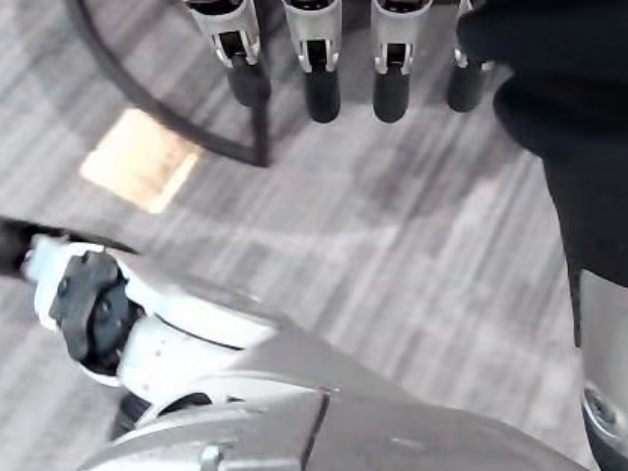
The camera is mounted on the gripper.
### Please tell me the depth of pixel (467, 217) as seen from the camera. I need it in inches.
23.1 inches or so.

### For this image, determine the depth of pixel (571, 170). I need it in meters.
Roughly 0.060 meters from the viewpoint.

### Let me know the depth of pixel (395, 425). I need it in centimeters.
Its depth is about 13.4 centimeters.

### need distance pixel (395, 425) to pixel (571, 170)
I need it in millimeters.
It's about 100 millimeters.

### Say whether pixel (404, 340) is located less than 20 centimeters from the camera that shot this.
No.

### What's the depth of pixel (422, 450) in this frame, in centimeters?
Somewhere near 11.9 centimeters.

